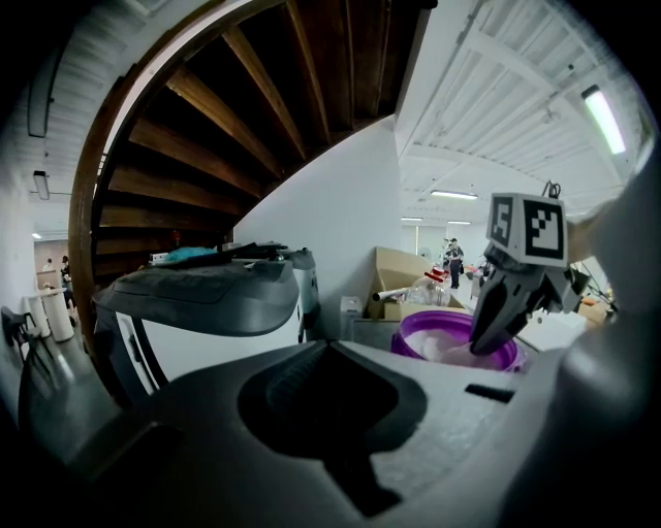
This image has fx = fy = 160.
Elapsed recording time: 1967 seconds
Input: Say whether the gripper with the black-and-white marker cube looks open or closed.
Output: It isn't clear from this angle whether the gripper is open or closed.
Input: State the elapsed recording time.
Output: 1967 seconds
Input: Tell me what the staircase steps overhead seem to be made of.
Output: The steps seem to be made of wood.
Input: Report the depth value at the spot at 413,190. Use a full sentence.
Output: The distance from the camera to the spot at 413,190 is 3281 millimeters.
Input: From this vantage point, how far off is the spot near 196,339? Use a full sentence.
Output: The distance between the lens and the spot near 196,339 is 197 millimeters.
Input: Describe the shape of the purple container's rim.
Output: The purple container has a round rim.
